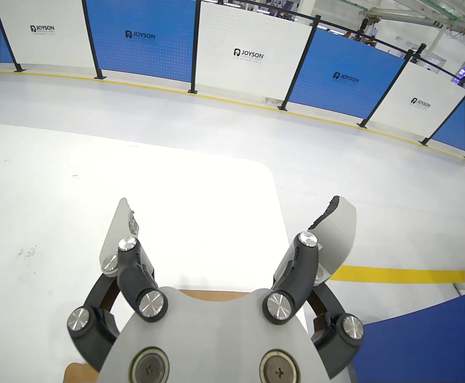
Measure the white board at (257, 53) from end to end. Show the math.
Real size ~ 137.4 cm
Edge pixels: (198, 42), (298, 61)
Size in pixels = sqrt((298 - 198)**2 + (61 - 42)**2) = 102 px
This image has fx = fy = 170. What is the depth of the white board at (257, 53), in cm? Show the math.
Distance from the camera = focal length * real size / size in pixels = 170 * 137.4 / 102 = 229.0 cm
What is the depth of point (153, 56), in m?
2.344
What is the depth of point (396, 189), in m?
1.687
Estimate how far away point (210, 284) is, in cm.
24.6
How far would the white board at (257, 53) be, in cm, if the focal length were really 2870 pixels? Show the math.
Distance from the camera = focal length * real size / size in pixels = 2870 * 137.4 / 102 = 3866.1 cm
